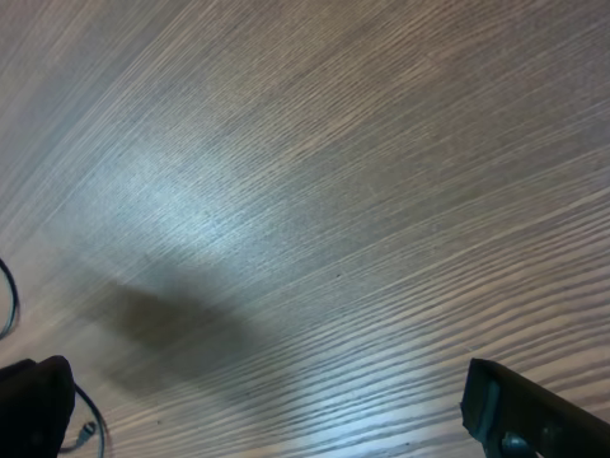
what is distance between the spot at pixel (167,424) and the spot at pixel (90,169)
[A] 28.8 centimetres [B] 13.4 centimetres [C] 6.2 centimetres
A
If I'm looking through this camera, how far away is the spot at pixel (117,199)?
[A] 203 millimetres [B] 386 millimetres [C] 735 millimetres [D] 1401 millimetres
B
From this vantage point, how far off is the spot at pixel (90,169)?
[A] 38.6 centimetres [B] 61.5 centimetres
A
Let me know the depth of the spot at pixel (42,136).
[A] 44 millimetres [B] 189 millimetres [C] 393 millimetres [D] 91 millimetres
C
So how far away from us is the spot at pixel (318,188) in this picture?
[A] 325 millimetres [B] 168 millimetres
A
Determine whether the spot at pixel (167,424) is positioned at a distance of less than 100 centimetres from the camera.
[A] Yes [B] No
A
